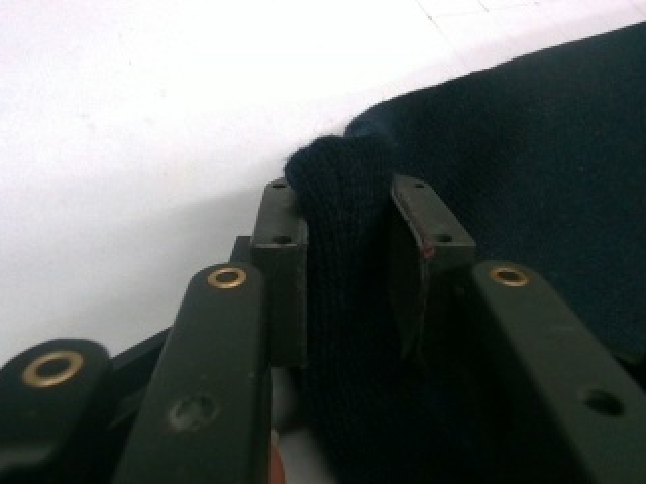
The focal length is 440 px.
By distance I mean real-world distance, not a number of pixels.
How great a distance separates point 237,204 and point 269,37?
6.5 centimetres

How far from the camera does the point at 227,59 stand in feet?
0.434

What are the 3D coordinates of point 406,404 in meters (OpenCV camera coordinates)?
(0.017, 0.032, 0.087)

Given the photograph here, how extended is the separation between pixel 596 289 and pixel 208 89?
11.8 centimetres

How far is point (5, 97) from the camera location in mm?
108

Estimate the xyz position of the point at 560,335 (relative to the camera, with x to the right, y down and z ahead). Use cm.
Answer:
(3.2, 1.3, 5.9)

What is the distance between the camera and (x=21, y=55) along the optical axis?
11.5cm

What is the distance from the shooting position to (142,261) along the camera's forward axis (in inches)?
3.87

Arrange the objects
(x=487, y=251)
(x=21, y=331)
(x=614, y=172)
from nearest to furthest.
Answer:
(x=21, y=331), (x=487, y=251), (x=614, y=172)

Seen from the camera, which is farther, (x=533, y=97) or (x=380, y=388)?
(x=533, y=97)

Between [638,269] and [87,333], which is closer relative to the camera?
[87,333]

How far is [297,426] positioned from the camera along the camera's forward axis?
88mm

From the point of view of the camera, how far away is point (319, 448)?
87mm

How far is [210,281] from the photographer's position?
0.231 feet

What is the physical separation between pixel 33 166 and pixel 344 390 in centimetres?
8.8

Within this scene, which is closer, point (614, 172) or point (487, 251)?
point (487, 251)

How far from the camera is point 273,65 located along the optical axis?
0.445 ft

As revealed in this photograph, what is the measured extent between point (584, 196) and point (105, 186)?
129mm

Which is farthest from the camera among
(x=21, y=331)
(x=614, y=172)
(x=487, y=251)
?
(x=614, y=172)

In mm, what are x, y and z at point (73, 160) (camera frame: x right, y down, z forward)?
(-61, -20, 105)

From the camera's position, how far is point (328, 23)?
0.151 metres

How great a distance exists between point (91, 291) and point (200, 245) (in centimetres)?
2.5

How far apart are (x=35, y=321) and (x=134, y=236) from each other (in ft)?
0.086
